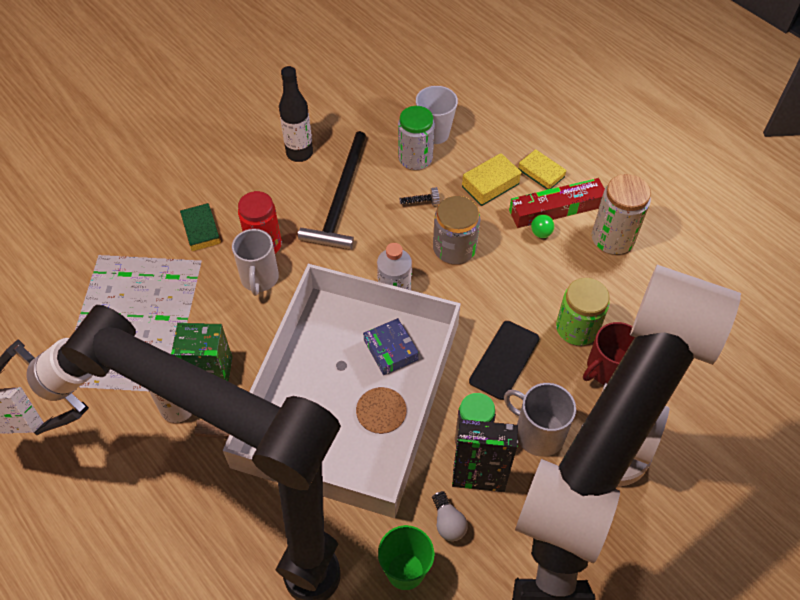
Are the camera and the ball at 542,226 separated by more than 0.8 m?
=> yes
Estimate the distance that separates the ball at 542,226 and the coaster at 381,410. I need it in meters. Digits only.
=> 0.51
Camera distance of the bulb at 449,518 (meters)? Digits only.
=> 1.41
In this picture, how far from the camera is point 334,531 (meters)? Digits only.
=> 1.45
